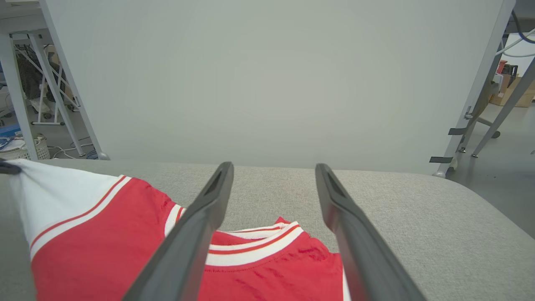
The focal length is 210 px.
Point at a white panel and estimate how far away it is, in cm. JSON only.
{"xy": [268, 75], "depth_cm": 55.3}
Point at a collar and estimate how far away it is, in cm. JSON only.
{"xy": [255, 246], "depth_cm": 20.9}
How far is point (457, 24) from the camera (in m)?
0.446
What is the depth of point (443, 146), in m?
0.587
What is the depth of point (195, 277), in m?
0.063
